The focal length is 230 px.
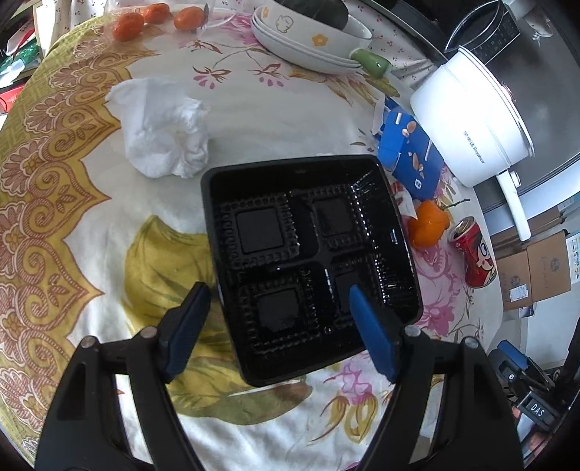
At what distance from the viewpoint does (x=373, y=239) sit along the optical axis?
0.144 metres

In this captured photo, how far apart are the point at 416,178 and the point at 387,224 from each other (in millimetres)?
112

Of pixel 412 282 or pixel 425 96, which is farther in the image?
pixel 425 96

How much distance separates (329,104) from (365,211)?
15.0cm

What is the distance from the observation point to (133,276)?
104 mm

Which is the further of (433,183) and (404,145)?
(433,183)

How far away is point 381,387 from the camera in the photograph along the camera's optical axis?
0.149m

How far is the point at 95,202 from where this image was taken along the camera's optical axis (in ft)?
0.335

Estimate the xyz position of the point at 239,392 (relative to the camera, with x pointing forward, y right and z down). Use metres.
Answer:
(0.109, -0.029, 0.093)

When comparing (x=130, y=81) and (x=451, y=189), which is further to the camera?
(x=451, y=189)

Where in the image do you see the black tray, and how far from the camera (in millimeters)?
(308, 261), 128 millimeters

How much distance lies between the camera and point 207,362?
0.354 ft

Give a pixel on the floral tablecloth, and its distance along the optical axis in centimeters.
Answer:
[85,224], 9.6 centimeters

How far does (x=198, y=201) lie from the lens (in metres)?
0.133

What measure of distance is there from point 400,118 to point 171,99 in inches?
7.96

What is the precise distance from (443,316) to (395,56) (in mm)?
488

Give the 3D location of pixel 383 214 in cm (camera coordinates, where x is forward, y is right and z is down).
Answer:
(13.7, 6.0, -1.3)

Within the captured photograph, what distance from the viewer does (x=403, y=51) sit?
316 millimetres

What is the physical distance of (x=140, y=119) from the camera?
0.090m

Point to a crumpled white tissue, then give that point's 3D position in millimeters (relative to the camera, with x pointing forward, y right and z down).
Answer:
(163,131), at (103, -70, -58)
